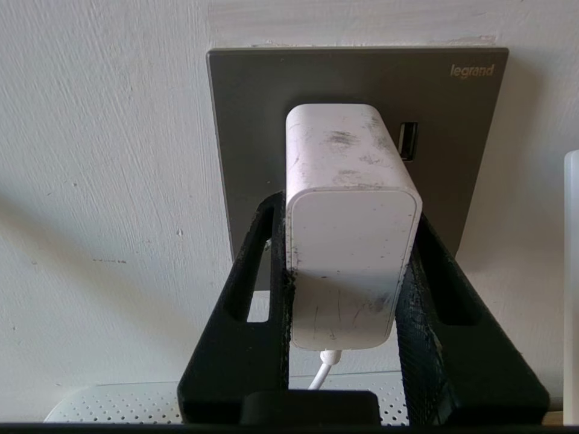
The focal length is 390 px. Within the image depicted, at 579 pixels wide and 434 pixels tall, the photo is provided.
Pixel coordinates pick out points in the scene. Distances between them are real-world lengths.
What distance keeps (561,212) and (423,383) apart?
0.351 feet

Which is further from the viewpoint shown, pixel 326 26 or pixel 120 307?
pixel 120 307

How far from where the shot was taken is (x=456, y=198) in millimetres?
137

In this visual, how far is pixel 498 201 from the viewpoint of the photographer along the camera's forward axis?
145 millimetres

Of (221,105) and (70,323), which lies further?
(70,323)

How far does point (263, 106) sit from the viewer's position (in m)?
0.122

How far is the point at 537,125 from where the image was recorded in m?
0.130

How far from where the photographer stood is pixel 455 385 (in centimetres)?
6.6

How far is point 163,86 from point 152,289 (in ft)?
0.278

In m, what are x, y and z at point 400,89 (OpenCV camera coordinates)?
(0.034, -0.039, 0.119)

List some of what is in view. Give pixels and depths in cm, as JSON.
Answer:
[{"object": "white adapter", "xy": [352, 240], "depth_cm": 9.5}, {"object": "white router", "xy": [117, 404], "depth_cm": 19.5}, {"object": "dark grey wall socket", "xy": [255, 121], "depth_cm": 12.4}]

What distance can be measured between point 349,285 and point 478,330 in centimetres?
3.6

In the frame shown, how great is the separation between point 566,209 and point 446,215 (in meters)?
0.040

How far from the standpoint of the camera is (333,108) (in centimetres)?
11.7

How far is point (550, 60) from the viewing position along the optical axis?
0.120 meters

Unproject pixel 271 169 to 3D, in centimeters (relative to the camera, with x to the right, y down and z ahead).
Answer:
(-0.6, -1.6, 13.2)

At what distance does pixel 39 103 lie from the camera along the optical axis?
132 millimetres
